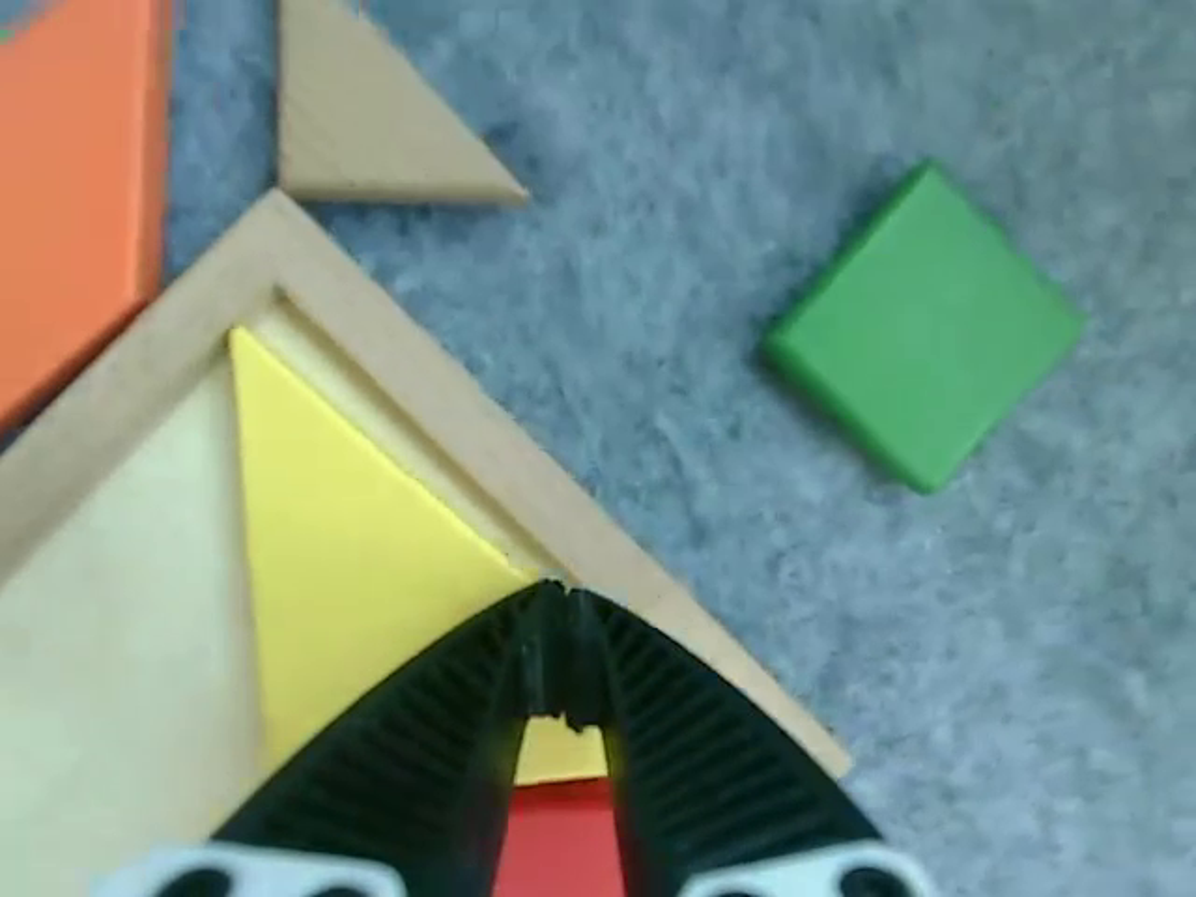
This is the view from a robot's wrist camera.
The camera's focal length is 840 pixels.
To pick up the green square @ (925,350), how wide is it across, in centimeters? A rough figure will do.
4 cm
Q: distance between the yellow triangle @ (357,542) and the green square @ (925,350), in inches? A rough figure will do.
3 in
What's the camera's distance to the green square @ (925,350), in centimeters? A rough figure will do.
12 cm
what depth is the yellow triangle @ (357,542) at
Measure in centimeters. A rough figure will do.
12 cm
